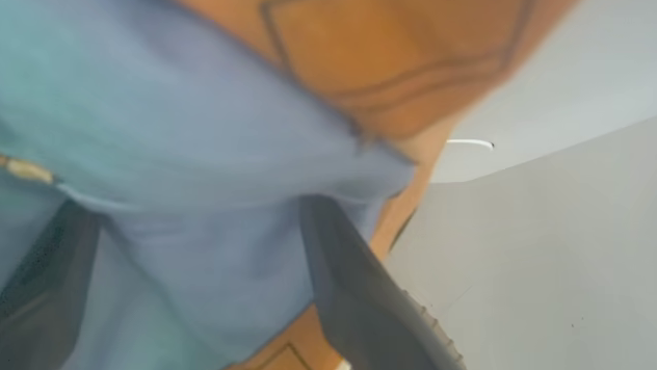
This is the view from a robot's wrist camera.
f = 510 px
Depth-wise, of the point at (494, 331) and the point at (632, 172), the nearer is the point at (494, 331).
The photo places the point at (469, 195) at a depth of 16.9 inches.
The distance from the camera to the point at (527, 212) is 17.7 inches.
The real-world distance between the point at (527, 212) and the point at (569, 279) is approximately 2.2 inches.
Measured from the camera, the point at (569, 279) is 17.6 inches away.
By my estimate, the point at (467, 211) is 16.7 inches from the camera.
